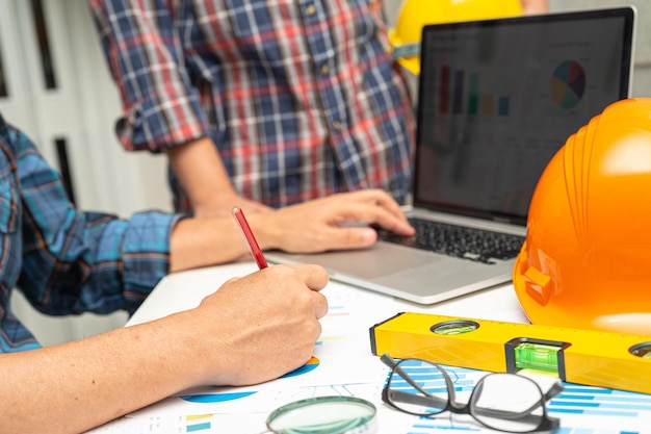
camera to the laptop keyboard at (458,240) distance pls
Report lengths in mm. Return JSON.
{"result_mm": 1335}
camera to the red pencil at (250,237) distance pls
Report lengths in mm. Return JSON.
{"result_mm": 1092}
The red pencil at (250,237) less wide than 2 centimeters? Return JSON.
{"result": true}
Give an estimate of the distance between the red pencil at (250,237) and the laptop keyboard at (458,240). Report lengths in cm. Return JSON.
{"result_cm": 33.1}
